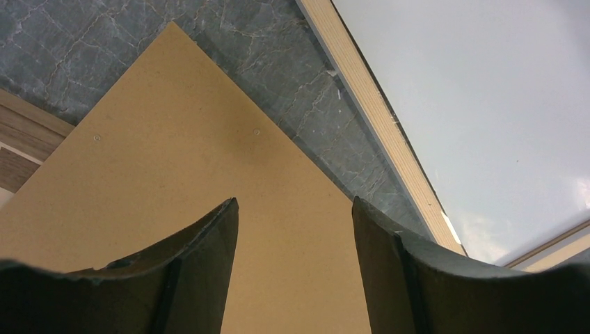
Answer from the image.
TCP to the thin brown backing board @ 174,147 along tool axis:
0.071 m
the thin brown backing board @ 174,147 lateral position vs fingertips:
Left 0.089 m
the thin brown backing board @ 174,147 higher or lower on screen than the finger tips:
Higher
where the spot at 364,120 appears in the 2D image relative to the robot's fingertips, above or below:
Above
